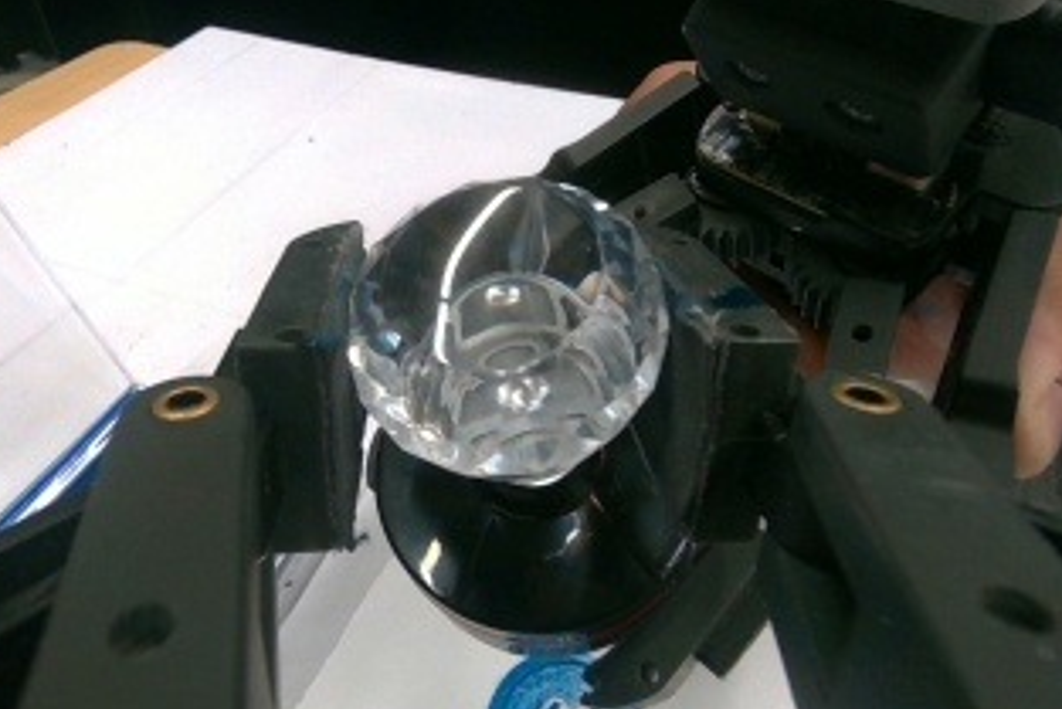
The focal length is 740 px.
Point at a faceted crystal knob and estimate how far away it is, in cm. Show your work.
Pixel: (507, 307)
Edges: (382, 426), (632, 234)
Span in pixels = √((632 - 382)² + (426 - 234)²) = 315 px
Real span ≈ 4.1 cm
Depth = focal length × real span / span in pixels = 740 × 4.1 / 315 = 9.6 cm
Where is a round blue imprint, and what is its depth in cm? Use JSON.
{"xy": [537, 686], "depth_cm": 20.4}
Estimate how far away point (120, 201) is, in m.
0.388
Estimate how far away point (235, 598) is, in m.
0.054
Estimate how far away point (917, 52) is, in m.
0.100
